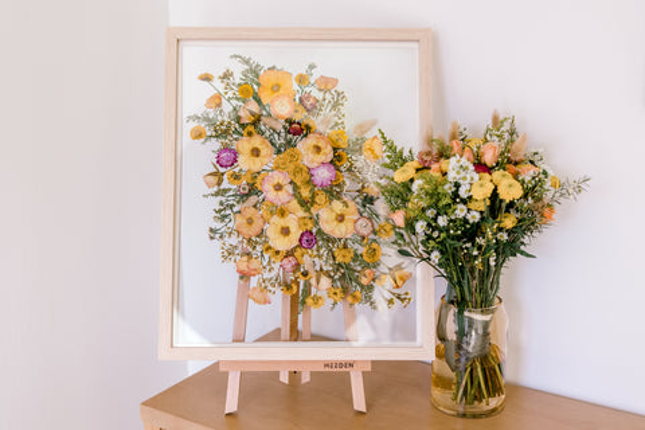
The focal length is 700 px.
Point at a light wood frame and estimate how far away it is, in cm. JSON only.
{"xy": [172, 206], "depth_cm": 116.3}
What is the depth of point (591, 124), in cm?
114.9
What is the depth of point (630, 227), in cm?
113.8
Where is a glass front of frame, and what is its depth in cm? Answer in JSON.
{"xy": [194, 159], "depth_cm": 116.9}
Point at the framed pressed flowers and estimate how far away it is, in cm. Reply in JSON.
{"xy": [289, 192], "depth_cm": 113.1}
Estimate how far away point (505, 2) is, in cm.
119.1
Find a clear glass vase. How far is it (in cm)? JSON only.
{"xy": [469, 360], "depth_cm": 113.0}
